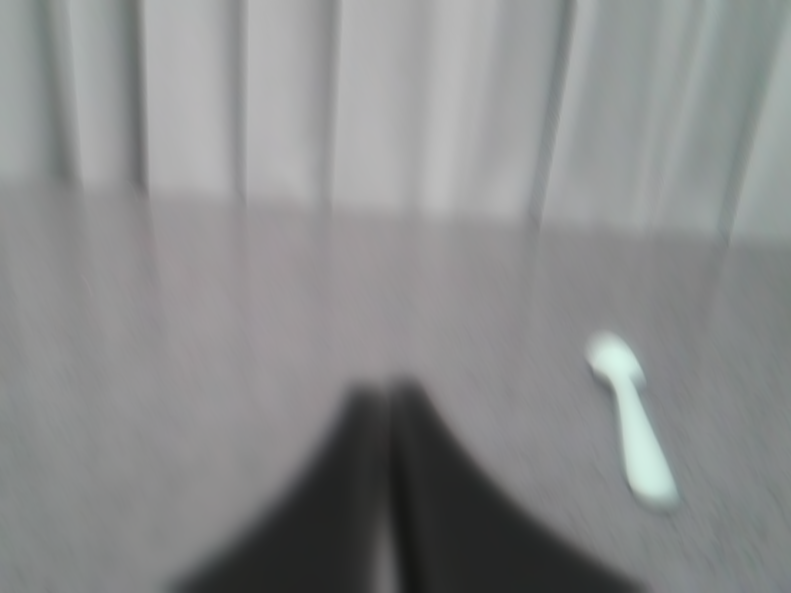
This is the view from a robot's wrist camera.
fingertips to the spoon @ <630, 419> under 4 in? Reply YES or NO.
NO.
